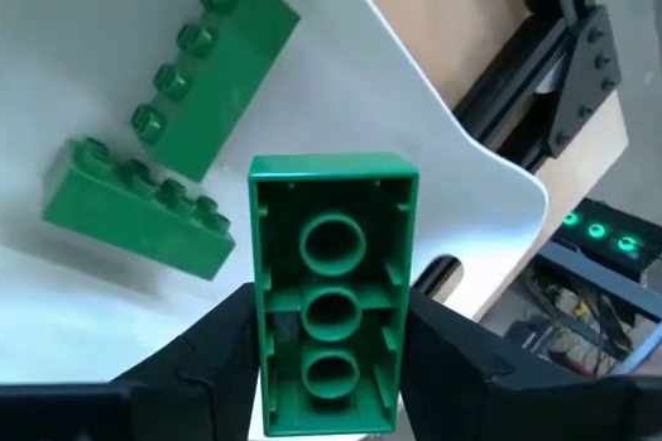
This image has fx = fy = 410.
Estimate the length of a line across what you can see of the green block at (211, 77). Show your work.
True size ≈ 2.9 cm
Edge pixels: (178, 57), (251, 100)
Size in the image = sqrt((251 - 178)^2 + (100 - 57)^2) = 85 px
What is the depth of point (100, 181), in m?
0.13
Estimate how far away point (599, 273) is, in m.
1.14
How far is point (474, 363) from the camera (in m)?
0.06
